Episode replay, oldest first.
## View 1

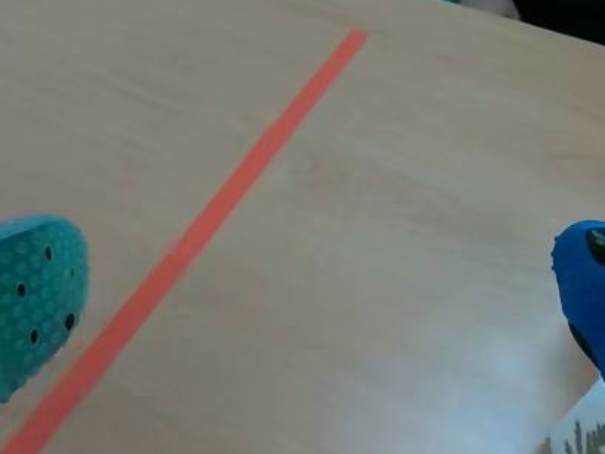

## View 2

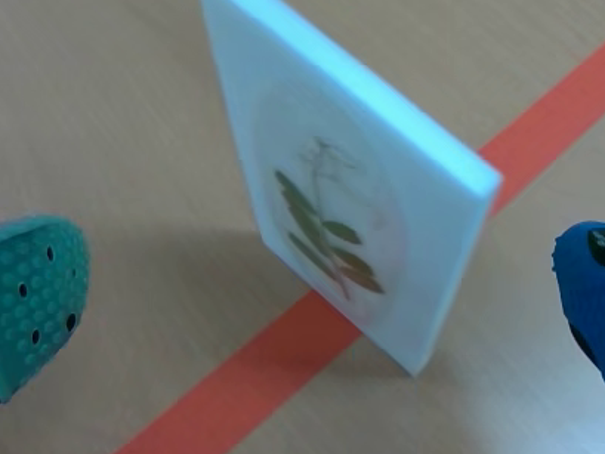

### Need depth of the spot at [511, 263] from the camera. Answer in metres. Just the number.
0.178

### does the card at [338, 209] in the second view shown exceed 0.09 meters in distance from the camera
yes

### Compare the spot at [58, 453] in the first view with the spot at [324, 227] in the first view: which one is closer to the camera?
spot at [58, 453] in the first view

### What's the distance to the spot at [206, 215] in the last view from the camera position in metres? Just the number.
0.195

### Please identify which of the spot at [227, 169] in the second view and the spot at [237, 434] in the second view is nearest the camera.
spot at [237, 434] in the second view

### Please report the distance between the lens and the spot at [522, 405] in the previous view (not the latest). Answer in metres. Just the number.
0.352

